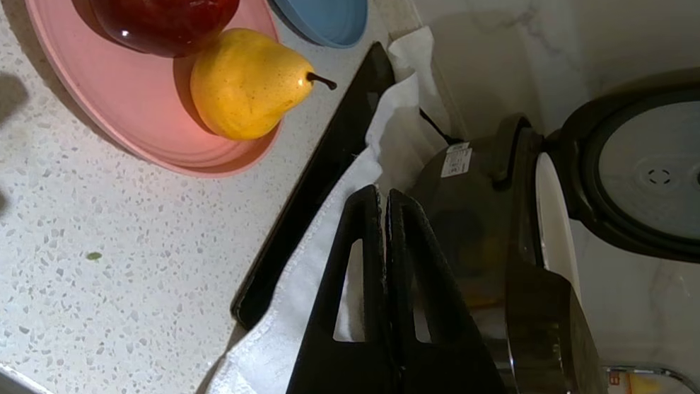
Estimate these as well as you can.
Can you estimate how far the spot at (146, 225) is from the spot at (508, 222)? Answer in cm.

31.1 centimetres

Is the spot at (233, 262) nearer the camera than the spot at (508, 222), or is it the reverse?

the spot at (233, 262)

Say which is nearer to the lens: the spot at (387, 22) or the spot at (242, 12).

the spot at (242, 12)

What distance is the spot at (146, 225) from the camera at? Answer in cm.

29.1 centimetres

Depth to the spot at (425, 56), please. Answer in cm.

68.6 centimetres

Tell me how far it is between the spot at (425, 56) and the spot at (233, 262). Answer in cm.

46.5 centimetres

